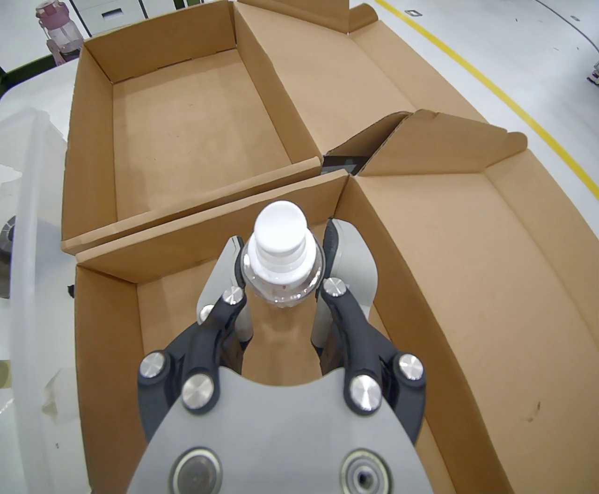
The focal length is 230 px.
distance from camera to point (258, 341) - 19 centimeters
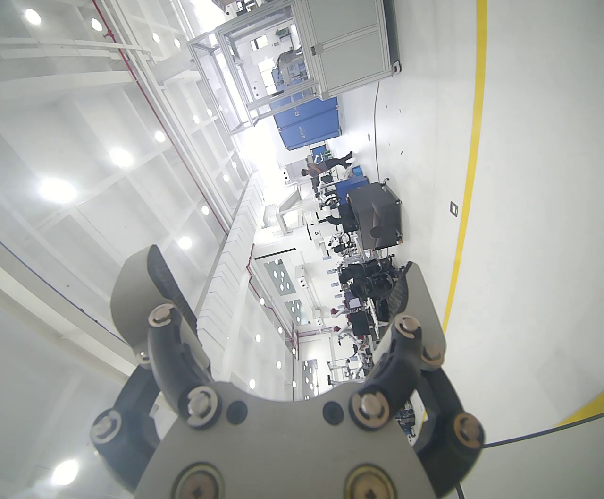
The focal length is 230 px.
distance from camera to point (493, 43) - 90 centimeters
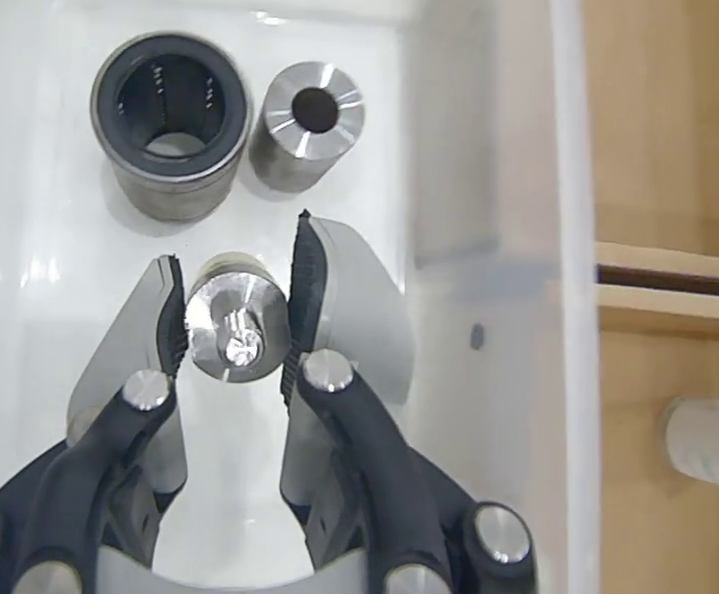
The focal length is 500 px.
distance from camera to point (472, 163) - 20 centimeters
